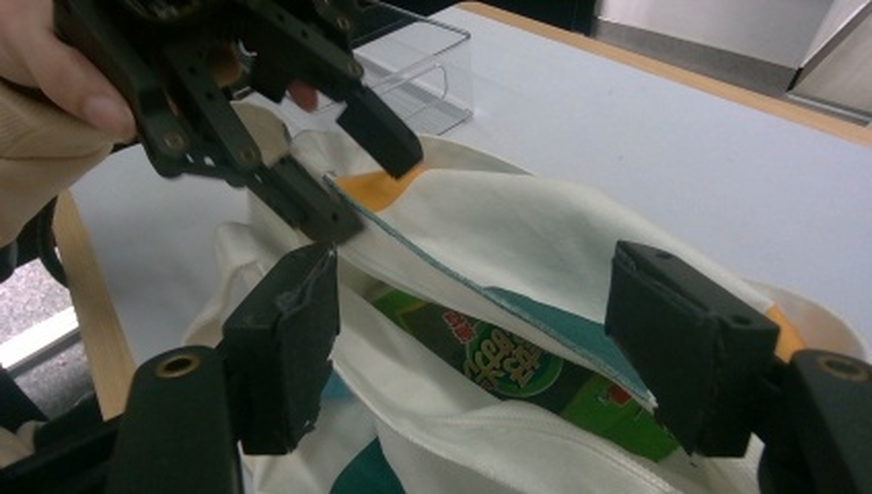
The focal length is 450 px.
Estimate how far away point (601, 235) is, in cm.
22.7
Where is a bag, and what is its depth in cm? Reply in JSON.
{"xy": [486, 241], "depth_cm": 25.7}
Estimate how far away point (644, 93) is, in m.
0.421
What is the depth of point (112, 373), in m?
0.310
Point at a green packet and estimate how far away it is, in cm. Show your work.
Position in the image: (517, 371)
Opposite edges: (372, 302), (675, 446)
Size in pixels = √((675 - 372)² + (446 - 302)²) = 335 px
Actual size ≈ 16.5 cm
Distance from the camera = focal length × actual size / size in pixels = 450 × 16.5 / 335 = 22.2 cm
